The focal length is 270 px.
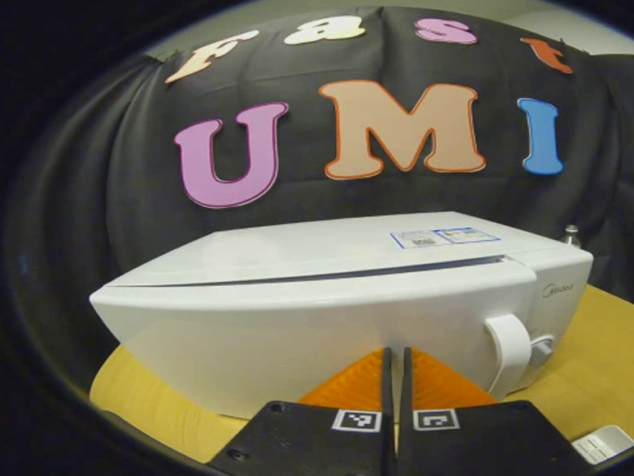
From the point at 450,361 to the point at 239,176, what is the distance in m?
0.572

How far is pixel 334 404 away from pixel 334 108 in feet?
1.868

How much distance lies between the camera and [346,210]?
55.5cm

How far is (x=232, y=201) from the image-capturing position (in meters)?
0.590

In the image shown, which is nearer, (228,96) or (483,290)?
(483,290)

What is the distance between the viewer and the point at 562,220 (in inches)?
17.86

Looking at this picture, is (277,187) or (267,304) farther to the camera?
(277,187)

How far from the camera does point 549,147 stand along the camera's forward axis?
0.422 metres

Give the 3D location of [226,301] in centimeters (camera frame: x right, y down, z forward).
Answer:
(-5.1, 3.6, 13.1)

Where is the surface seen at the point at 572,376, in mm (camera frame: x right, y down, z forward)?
(312, 208, 167)

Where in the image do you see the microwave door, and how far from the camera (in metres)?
(316,328), 0.126 metres

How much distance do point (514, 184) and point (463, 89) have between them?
11.22 inches

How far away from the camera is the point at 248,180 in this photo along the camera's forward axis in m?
0.570

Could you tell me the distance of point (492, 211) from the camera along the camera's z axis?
1.622ft

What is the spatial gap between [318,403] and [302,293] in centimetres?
6.0

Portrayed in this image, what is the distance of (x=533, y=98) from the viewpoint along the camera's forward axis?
395 mm

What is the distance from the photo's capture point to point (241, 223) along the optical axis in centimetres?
60.2
